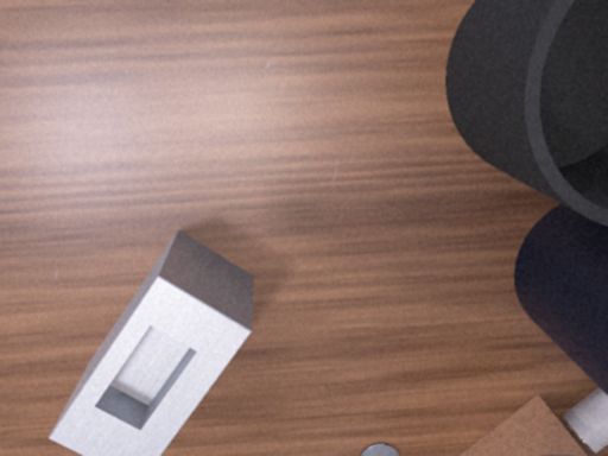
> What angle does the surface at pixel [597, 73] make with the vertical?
90 degrees
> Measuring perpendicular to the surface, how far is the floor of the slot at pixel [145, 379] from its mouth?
1.6 cm
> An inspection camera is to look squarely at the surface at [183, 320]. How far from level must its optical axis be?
90 degrees
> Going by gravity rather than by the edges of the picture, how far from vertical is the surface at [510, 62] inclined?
0 degrees
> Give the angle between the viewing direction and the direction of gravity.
18 degrees
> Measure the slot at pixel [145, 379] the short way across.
1.9 cm
